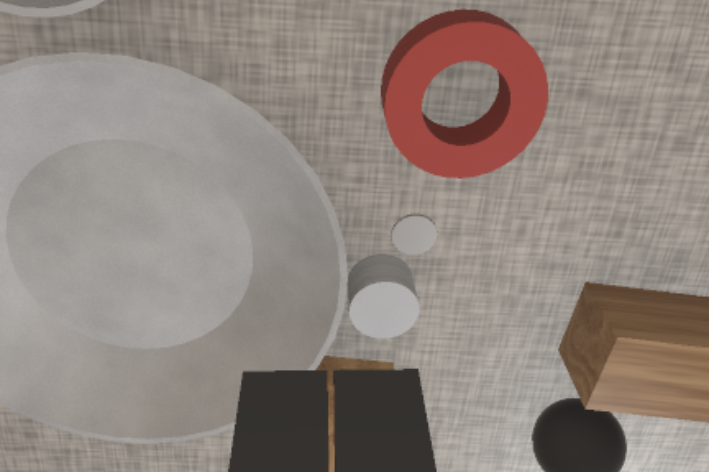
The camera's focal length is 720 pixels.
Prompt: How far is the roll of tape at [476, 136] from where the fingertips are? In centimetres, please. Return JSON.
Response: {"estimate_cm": 17.5}

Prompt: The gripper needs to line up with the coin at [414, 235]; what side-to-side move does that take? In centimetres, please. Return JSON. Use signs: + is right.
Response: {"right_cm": 3.8}

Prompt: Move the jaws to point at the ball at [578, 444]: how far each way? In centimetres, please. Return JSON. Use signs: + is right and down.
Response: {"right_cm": 11.5, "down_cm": 15.4}

